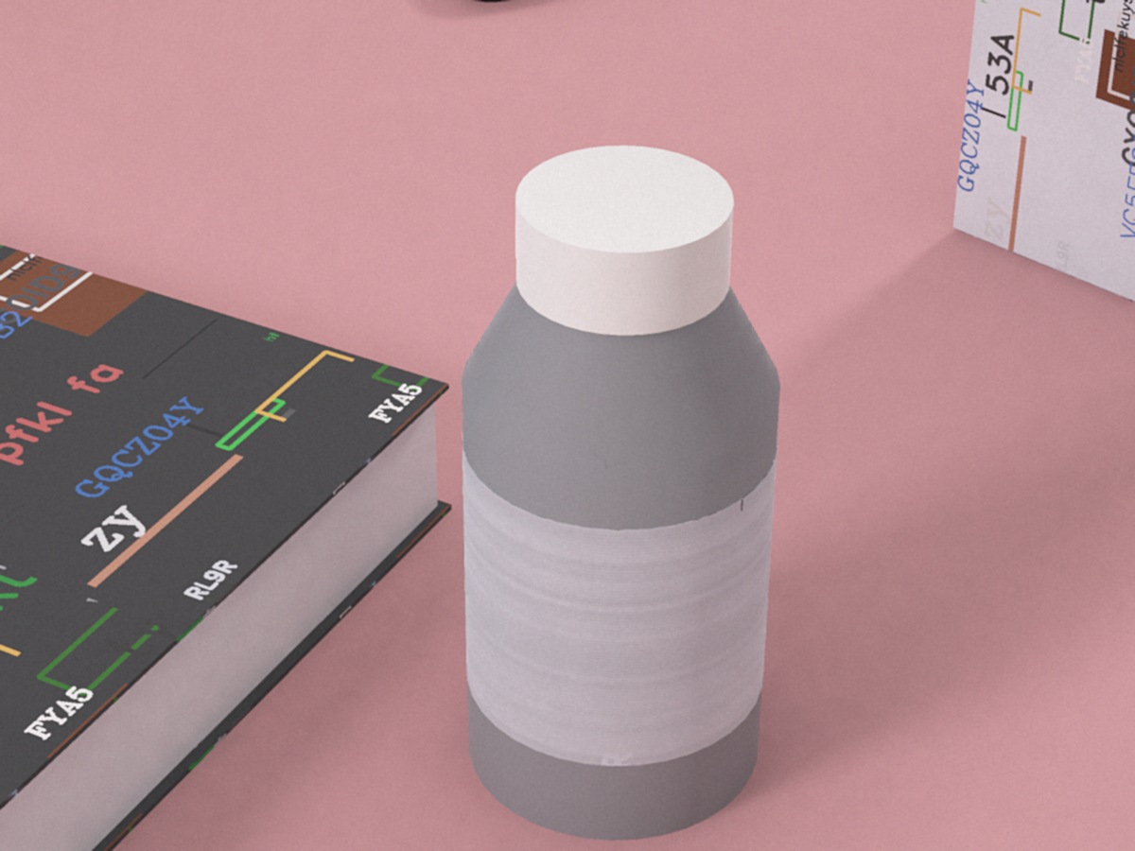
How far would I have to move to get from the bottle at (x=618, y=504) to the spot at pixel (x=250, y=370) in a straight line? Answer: 11.4 centimeters
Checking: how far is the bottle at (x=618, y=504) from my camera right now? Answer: 36.7 centimeters
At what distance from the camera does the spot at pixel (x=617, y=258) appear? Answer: 35.5 centimeters
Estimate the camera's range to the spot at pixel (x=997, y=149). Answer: 53.9 centimeters
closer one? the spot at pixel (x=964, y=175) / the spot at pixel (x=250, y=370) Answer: the spot at pixel (x=250, y=370)
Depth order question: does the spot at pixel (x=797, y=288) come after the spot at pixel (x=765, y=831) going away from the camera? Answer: yes
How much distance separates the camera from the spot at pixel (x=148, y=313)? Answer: 47.6 centimeters
